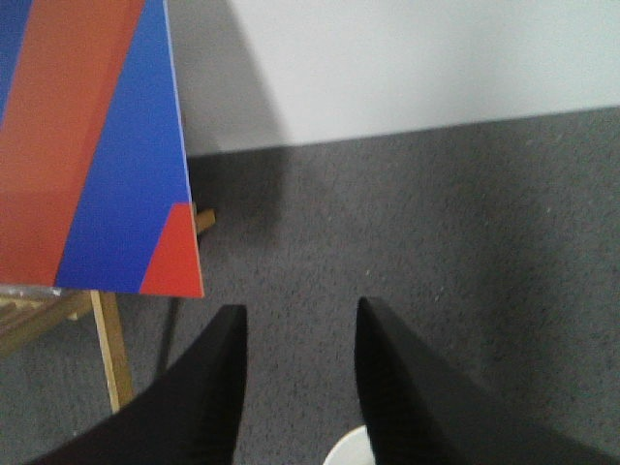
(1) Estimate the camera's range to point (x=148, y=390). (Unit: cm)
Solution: 7.9 cm.
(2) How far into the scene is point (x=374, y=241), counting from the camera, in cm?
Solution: 48.6 cm.
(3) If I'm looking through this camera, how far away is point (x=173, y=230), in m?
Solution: 0.346 m.
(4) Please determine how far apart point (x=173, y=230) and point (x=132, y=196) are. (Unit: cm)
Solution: 4.1 cm.
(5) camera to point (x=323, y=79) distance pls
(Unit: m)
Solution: 0.484 m.
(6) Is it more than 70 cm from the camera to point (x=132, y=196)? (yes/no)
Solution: No.
